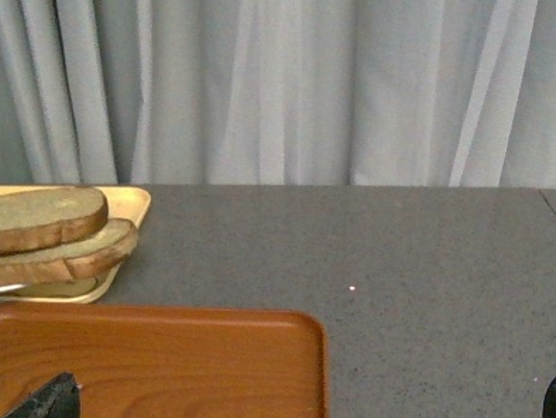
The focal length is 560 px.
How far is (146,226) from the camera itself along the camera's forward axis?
2.107 feet

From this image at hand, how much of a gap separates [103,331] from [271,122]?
325mm

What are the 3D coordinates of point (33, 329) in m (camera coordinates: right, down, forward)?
(-0.216, 0.106, 0.481)

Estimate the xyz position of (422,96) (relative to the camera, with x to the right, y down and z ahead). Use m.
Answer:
(0.161, -0.124, 0.645)

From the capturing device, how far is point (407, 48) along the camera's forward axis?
24.39 inches

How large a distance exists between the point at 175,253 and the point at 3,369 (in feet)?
0.69

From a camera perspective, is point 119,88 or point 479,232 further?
point 119,88

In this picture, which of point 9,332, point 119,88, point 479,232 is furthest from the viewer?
point 119,88

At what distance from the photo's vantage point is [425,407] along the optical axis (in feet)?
1.32

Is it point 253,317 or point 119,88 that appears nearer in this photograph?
point 253,317

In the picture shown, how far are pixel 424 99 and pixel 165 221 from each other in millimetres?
324

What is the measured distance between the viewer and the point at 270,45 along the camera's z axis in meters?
0.64

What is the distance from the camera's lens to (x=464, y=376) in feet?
1.41

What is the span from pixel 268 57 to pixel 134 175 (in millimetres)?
237

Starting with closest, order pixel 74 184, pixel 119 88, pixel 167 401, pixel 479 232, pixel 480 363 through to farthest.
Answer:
pixel 167 401 < pixel 480 363 < pixel 479 232 < pixel 119 88 < pixel 74 184

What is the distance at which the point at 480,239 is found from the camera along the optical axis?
61.5 cm

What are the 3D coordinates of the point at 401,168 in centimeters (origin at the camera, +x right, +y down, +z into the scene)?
(15.0, -4.8, 69.8)

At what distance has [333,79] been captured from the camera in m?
0.68

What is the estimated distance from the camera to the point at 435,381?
1.395ft

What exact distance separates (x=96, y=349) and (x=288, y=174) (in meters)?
0.36

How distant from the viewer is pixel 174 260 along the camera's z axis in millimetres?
578

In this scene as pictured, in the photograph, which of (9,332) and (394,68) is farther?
(394,68)

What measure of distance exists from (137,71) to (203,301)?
30.7 centimetres
